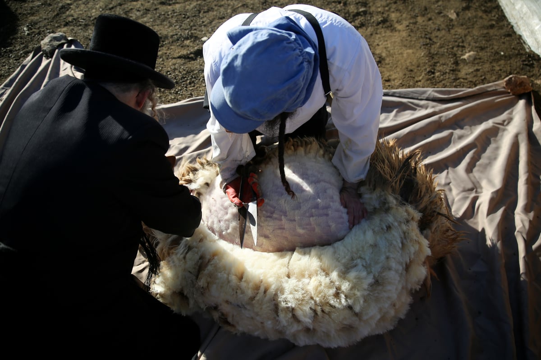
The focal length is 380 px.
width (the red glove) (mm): 97
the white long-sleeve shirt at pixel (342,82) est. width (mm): 557
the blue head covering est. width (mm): 257
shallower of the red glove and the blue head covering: blue head covering
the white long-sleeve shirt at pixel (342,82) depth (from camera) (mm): 1144
